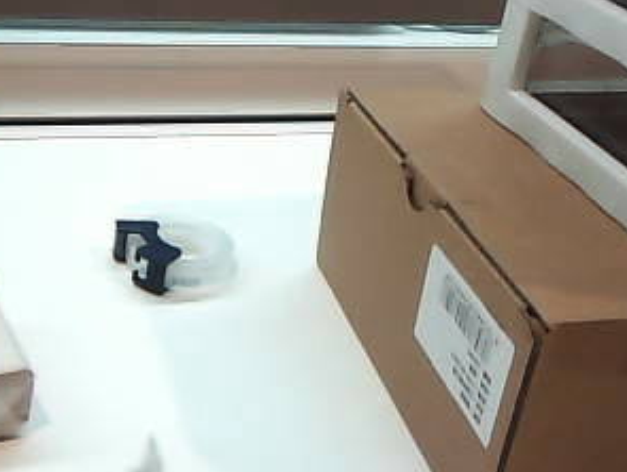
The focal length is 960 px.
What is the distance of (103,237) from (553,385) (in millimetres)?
238

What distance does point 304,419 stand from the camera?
0.371 metres

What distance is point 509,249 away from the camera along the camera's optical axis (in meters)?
0.318

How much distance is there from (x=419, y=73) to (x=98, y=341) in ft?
1.307

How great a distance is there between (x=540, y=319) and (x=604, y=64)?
12.6 cm

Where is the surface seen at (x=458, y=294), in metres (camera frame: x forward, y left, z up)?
(0.328, -0.047, -0.019)

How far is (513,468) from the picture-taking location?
0.312 m

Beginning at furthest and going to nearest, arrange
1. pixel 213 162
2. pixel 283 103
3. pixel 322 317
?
pixel 283 103, pixel 213 162, pixel 322 317

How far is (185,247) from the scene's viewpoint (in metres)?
0.437

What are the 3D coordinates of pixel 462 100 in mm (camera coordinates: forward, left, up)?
(422, -64, 59)

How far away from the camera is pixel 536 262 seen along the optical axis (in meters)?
0.313

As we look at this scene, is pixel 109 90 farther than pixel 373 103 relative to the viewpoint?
Yes

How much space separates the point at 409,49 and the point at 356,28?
0.149 ft

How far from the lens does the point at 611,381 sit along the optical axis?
1.000 ft

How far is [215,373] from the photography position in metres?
0.386

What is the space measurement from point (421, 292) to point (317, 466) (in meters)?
0.072

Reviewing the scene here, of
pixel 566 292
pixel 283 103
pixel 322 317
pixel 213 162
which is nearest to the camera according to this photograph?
pixel 566 292

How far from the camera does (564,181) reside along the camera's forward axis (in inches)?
14.34

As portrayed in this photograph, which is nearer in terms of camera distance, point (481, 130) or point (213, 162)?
point (481, 130)

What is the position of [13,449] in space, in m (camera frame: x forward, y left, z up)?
(0.335, 0.104, -0.074)

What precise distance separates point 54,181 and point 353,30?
1.084 ft

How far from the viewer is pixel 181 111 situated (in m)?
0.596

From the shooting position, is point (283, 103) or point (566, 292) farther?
point (283, 103)
